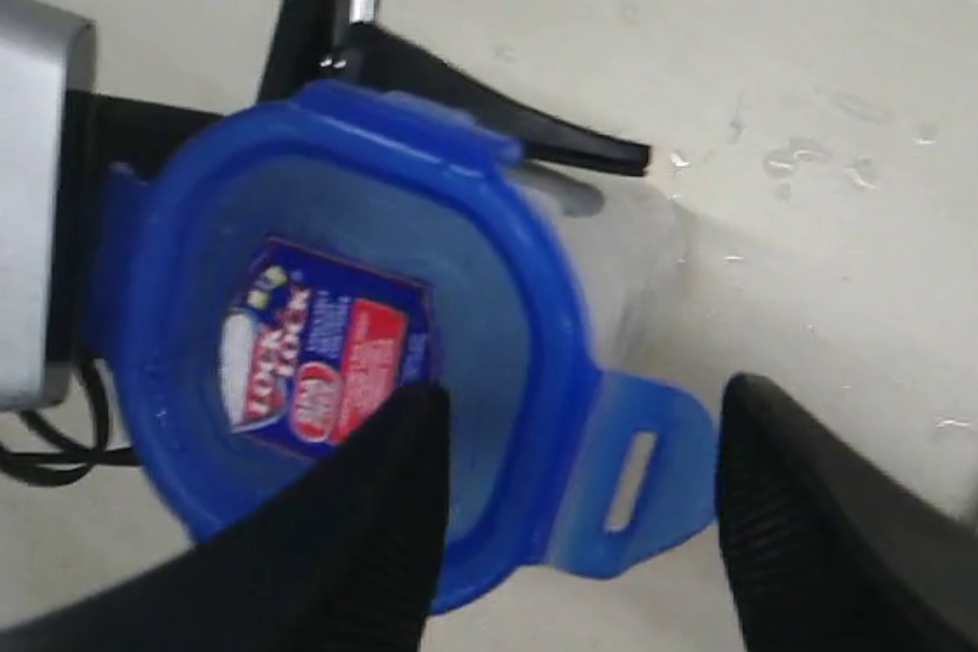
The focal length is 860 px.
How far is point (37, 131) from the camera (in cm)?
15.0
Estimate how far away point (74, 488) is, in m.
0.37
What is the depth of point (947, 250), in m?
0.28
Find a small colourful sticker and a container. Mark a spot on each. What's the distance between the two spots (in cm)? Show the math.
Small colourful sticker: pixel (323, 334), depth ~ 15.1 cm
Container: pixel (346, 243), depth ~ 14.9 cm
Gap in the image plane ~ 1.6 cm
Depth gap = 15.1 - 14.9 = 0.2 cm
Straight-line distance = sqrt(gap in the image plane**2 + depth gap**2) = sqrt(1.6**2 + 0.2**2) = 1.6 cm
